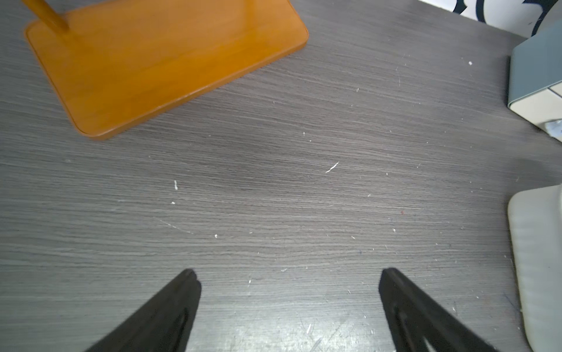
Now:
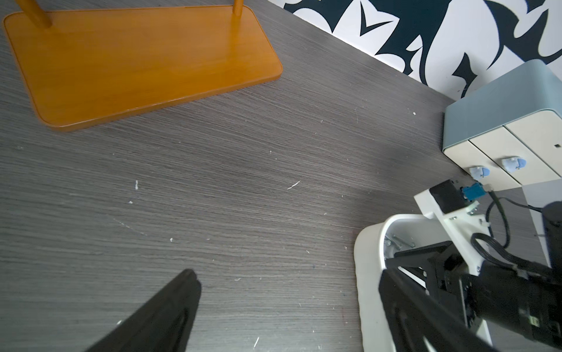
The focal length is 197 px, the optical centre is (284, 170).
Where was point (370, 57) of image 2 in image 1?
[410, 0]
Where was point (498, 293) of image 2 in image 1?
moved
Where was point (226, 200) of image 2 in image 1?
[264, 191]
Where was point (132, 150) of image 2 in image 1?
[166, 150]
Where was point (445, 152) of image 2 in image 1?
[512, 107]
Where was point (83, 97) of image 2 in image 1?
[112, 102]
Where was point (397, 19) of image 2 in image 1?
out of view
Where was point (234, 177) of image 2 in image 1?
[269, 166]
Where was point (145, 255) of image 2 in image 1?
[194, 252]
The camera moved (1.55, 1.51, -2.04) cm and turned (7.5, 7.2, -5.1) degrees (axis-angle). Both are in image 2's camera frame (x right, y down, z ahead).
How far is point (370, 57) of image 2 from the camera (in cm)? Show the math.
In image 1: (410, 0)
Lens distortion: small, but non-square pixels can throw off triangulation
Depth: about 45.5 cm
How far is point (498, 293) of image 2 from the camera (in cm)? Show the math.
In image 1: it moved, so can't triangulate
Depth: about 17.7 cm
